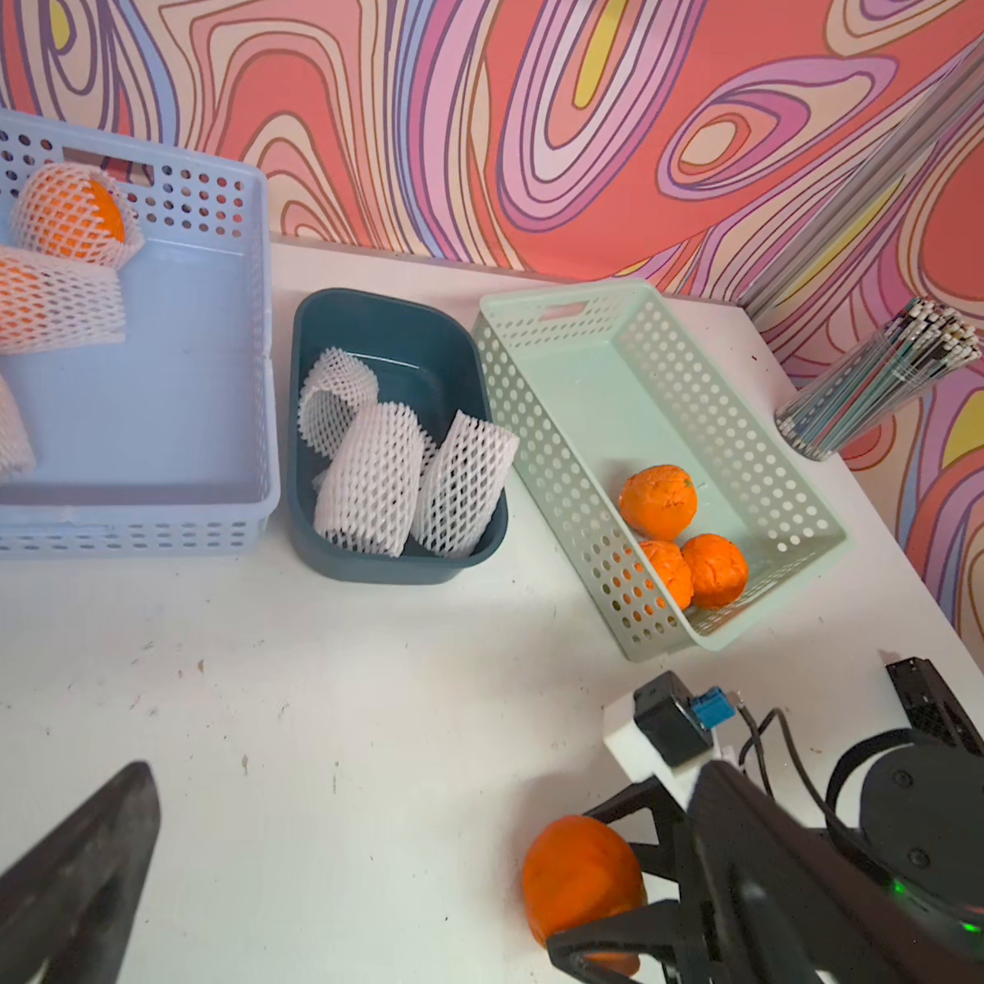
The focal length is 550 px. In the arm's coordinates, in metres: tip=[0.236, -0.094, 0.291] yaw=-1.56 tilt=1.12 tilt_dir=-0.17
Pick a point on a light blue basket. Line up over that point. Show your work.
Light blue basket: at (19, 531)
Going straight down, the gripper lands at: (255, 870)
Gap right in the image ~ -0.161 m
Gap up in the image ~ 0.148 m
Image right, in the arm's axes = (cos(yaw), sin(yaw)) = (cos(-1.56), sin(-1.56)) = (0.011, -1.000)
Image up, in the arm's axes = (-sin(yaw), cos(yaw)) = (1.000, 0.011)
Move = gap right * image right + gap up * image up = -0.161 * (0.011, -1.000) + 0.148 * (1.000, 0.011) = (0.146, 0.163) m
Goal = tip + move = (0.236, -0.094) + (0.146, 0.163) = (0.382, 0.069) m
Distance to move = sqrt(0.146**2 + 0.163**2) = 0.219 m
Lined up to begin with (within 0.02 m)? 0.219 >= 0.02, so no
